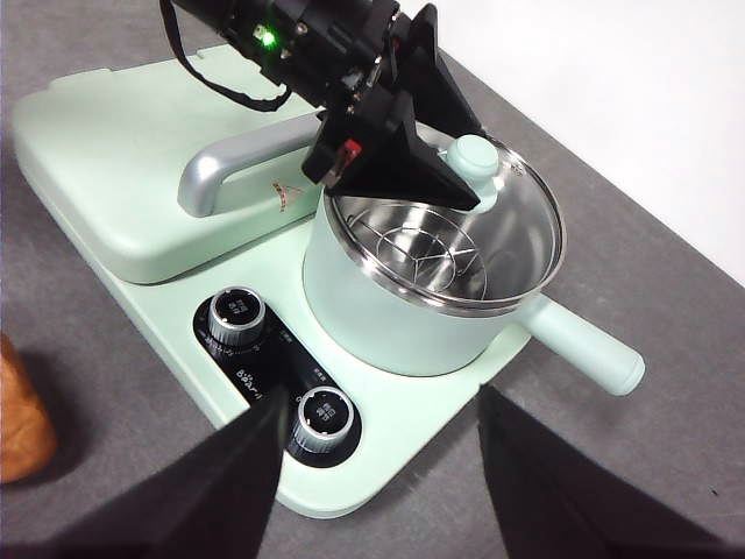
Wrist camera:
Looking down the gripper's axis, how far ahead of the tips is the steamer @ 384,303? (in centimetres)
The gripper's remaining advance to be level with the steamer @ 384,303 is 17.0 cm.
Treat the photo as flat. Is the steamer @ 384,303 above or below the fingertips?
The steamer @ 384,303 appears above the fingertips in the photo.
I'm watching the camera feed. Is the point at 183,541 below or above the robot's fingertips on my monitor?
The point at 183,541 appears below the robot's fingertips in the picture.
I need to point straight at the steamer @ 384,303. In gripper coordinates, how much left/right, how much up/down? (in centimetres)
The in-plane displacement from the gripper axis to the steamer @ 384,303 amounts to 0.1 cm to the right and 5.0 cm down.
